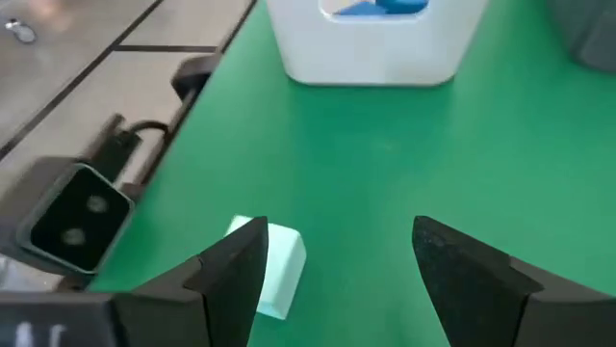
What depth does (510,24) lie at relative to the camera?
25.4 centimetres

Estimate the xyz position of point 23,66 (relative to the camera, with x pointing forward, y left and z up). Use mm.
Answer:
(1705, 1584, 607)

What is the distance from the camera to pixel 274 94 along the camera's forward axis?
0.235 metres

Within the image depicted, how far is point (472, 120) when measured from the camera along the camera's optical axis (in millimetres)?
197

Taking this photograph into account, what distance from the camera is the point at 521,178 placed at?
16.8cm

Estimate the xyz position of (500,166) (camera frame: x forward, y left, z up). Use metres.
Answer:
(0.175, -0.108, 0.005)

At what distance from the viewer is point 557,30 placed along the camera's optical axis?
23.5 cm

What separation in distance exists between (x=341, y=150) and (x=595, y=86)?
0.172 meters

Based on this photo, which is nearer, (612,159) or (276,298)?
(276,298)

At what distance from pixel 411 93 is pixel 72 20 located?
2573 mm

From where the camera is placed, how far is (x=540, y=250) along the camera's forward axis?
0.144 metres

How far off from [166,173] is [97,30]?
2.230 meters

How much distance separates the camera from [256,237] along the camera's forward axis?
0.286 ft

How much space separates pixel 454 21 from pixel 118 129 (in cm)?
19.9

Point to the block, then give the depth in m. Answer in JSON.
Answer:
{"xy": [280, 265], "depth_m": 0.131}

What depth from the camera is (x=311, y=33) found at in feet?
0.592

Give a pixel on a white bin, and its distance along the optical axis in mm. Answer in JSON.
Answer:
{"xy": [366, 48], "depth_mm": 184}

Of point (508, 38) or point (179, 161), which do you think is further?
point (508, 38)

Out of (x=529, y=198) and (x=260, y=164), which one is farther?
(x=260, y=164)
